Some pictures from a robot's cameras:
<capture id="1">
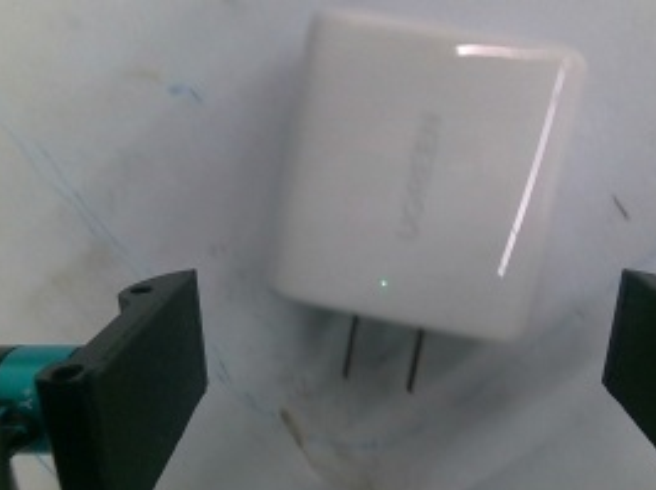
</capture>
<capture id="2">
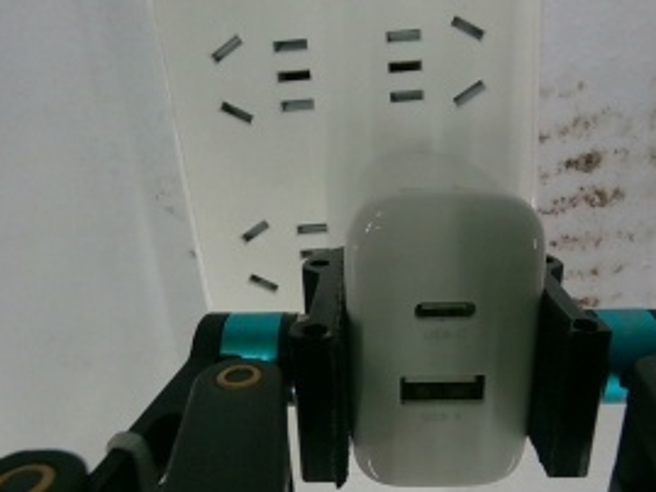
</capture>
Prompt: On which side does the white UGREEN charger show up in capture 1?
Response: right

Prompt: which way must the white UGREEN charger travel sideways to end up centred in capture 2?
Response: left

